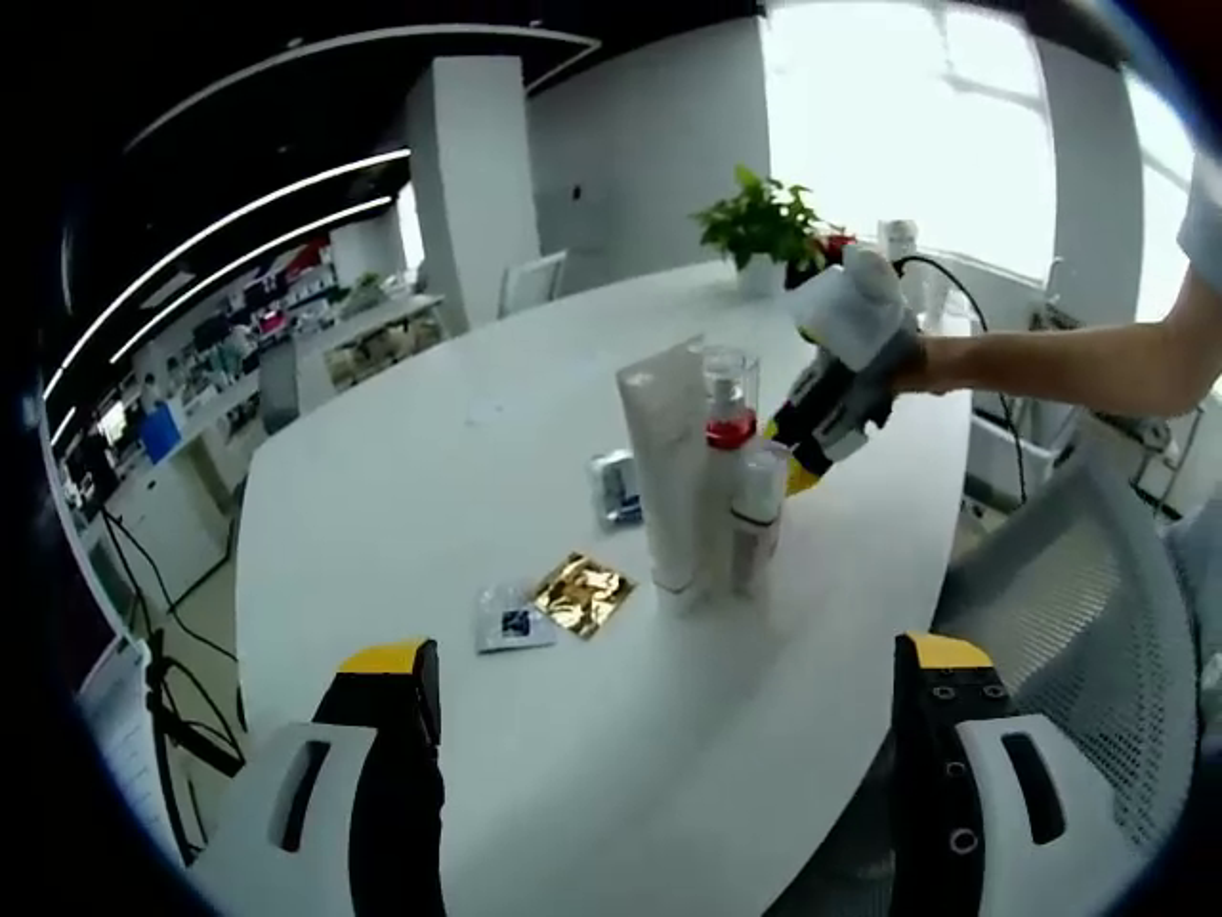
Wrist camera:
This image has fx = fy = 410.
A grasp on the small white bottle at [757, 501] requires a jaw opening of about 2.9 cm.
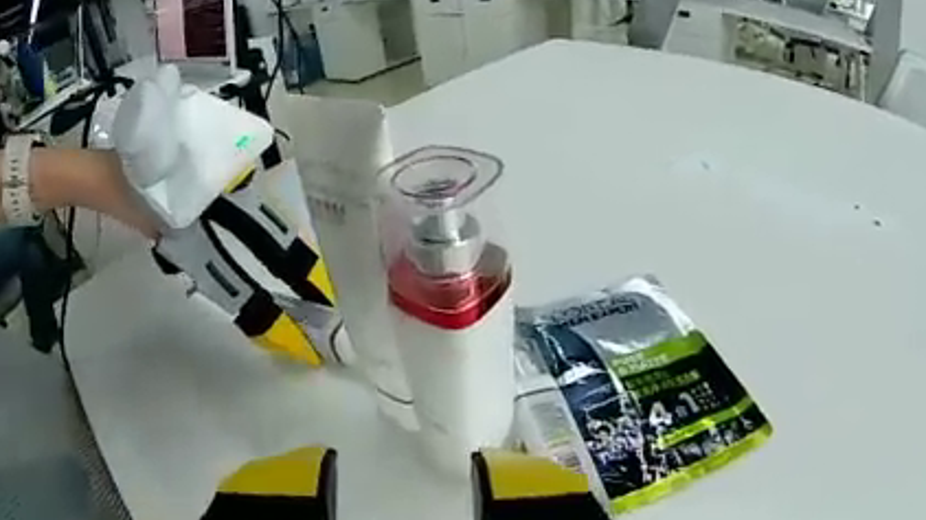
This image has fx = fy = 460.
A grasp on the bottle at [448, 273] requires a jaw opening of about 4.1 cm.
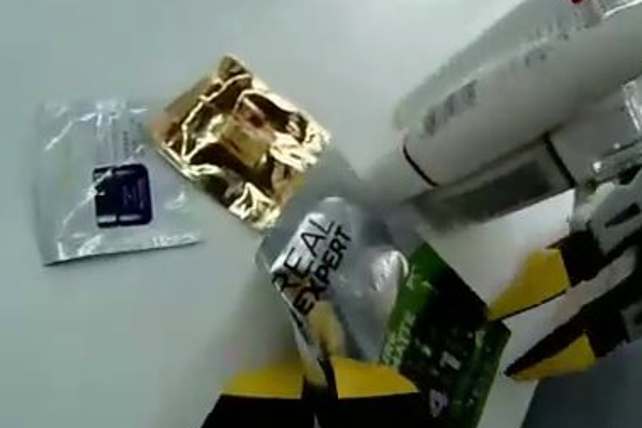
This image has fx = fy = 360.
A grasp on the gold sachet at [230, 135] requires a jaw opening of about 6.1 cm.
